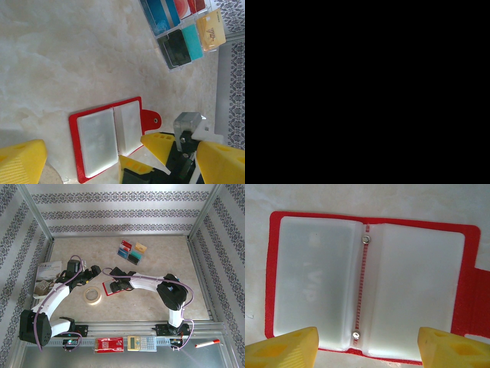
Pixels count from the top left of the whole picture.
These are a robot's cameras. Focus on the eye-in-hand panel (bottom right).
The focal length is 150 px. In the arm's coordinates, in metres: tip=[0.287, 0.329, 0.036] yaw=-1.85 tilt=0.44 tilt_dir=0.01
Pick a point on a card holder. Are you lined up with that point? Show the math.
Card holder: pixel (471, 299)
Going straight down, the gripper lands at: (370, 326)
Error right in the image ~ 0.070 m
Error up in the image ~ 0.020 m
Image right, in the arm's axes = (cos(yaw), sin(yaw)) = (cos(-1.85), sin(-1.85)) = (-0.276, -0.961)
Image up, in the arm's axes = (-sin(yaw), cos(yaw)) = (0.961, -0.276)
Move = error right * image right + error up * image up = 0.070 * (-0.276, -0.961) + 0.020 * (0.961, -0.276) = (0.000, -0.073) m
New position = tip + move = (0.287, 0.329) + (0.000, -0.073) = (0.287, 0.256) m
Distance to move = sqrt(0.000**2 + (-0.073)**2) = 0.073 m
Lined up (within 0.02 m)? 0.073 >= 0.02, so no
